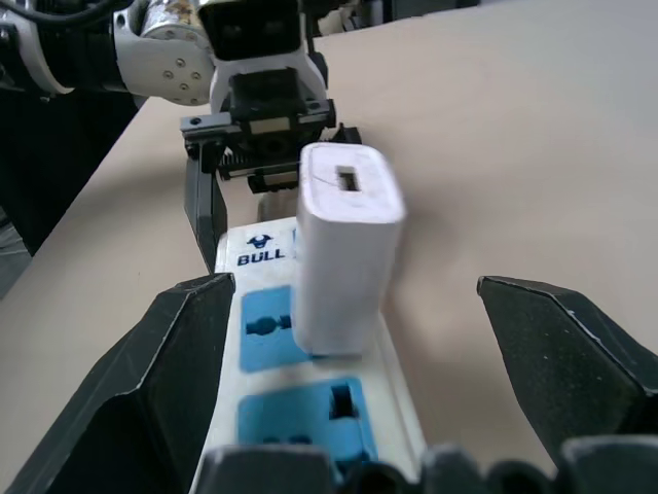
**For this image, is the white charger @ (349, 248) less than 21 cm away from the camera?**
Yes

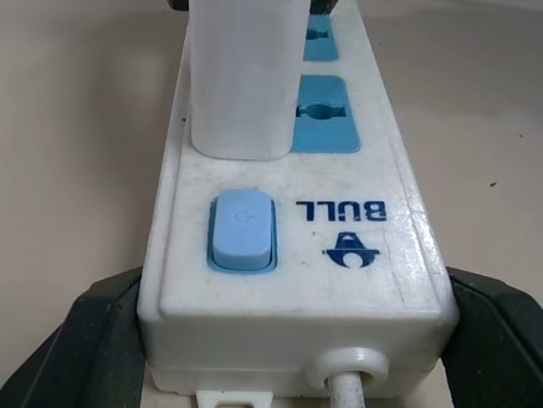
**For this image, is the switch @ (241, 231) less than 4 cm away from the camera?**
No

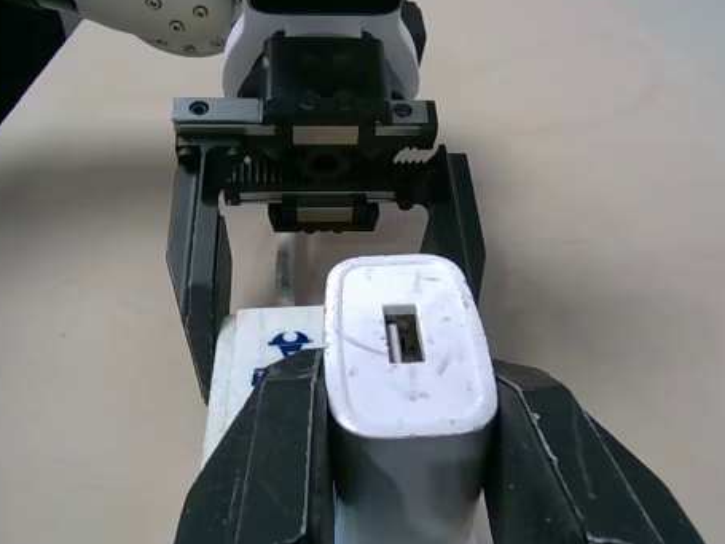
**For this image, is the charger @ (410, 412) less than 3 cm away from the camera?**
No

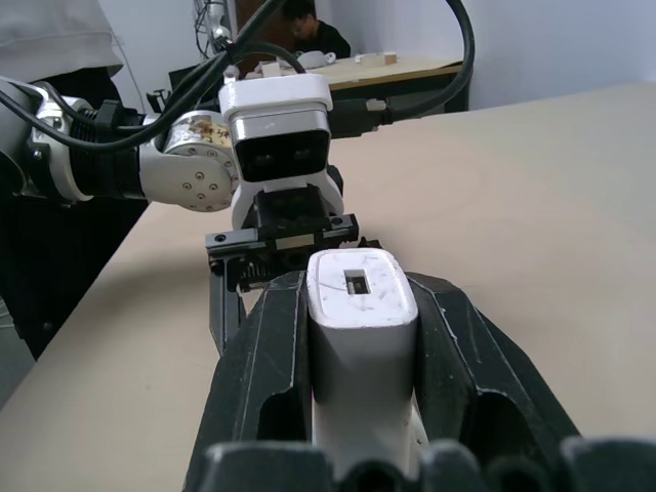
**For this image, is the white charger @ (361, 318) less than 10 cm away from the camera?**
Yes

